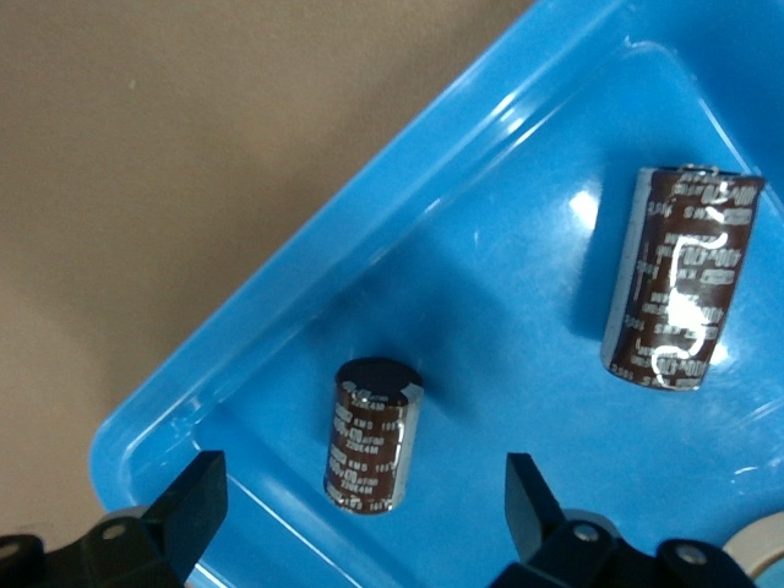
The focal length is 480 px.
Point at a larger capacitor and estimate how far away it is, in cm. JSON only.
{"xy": [680, 281], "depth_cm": 12.7}
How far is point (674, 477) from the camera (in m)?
0.179
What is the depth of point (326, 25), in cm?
13.8
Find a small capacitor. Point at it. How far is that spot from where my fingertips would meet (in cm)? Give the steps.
Where the fingertips would meet: pixel (366, 478), depth: about 16.4 cm
Small capacitor: pixel (371, 435), depth: about 15.0 cm
Forward = object depth - fingertip depth = 15.0 - 16.4 = -1.4 cm
Right of the fingertips: about 0.3 cm
Down from the fingertips: about -1.9 cm
Total distance = sqrt(forward^2 + right^2 + down^2) = sqrt((-1.4)^2 + 0.3^2 + (-1.9)^2) = 2.4 cm
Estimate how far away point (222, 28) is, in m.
0.141
